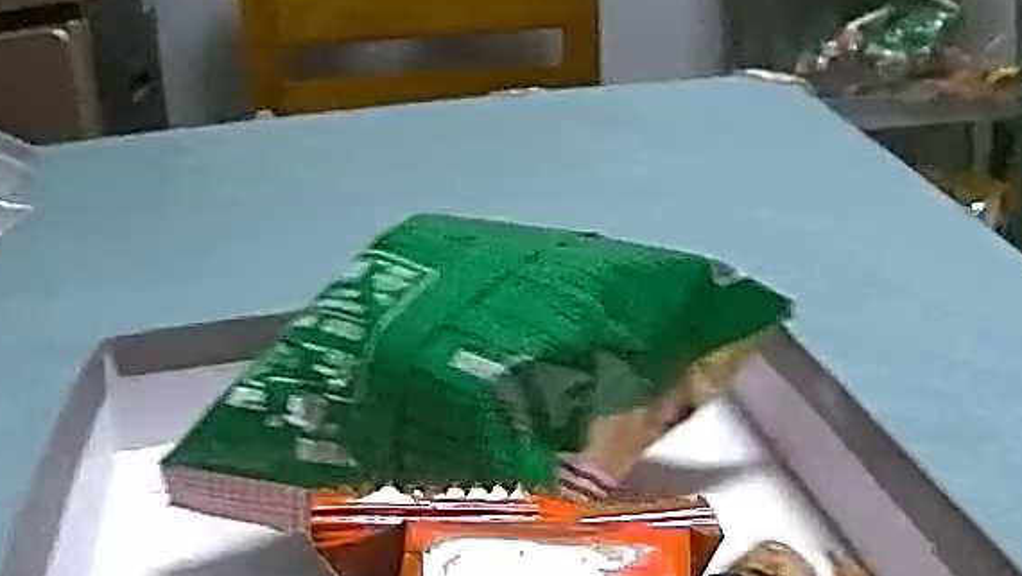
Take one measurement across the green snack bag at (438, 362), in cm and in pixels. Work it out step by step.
True size ≈ 13.3 cm
Opposite edges: (230, 386), (773, 326)
Apparent size = √((773 − 230)² + (386 − 326)²) = 546 px
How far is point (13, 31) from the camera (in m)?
1.24
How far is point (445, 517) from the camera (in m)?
0.15
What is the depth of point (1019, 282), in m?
0.46
